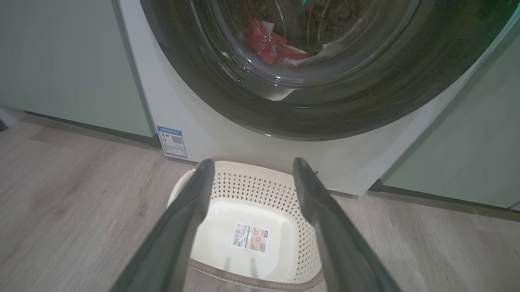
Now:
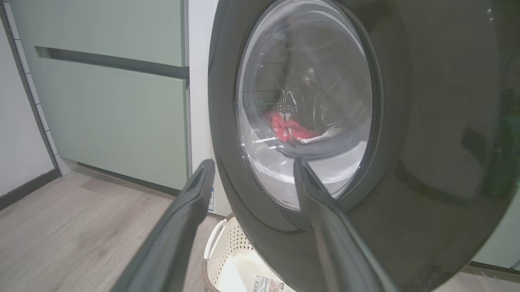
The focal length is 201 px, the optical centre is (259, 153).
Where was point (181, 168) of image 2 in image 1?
[138, 109]
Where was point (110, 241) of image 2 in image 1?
[69, 199]
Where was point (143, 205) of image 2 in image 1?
[106, 155]
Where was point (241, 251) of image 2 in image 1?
[223, 199]
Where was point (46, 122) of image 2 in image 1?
out of view
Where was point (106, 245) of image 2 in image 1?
[65, 203]
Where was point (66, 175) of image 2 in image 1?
[13, 126]
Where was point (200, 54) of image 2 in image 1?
out of view
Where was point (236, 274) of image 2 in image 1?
[215, 226]
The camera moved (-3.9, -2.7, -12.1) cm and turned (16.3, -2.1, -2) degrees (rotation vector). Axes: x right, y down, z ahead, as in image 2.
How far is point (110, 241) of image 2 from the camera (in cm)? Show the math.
Same point in image 1: (69, 199)
Lens distortion: too large to triangulate
Depth: about 60.9 cm
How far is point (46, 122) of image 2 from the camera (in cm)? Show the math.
Same point in image 1: out of view, so can't triangulate
Depth: about 70.7 cm
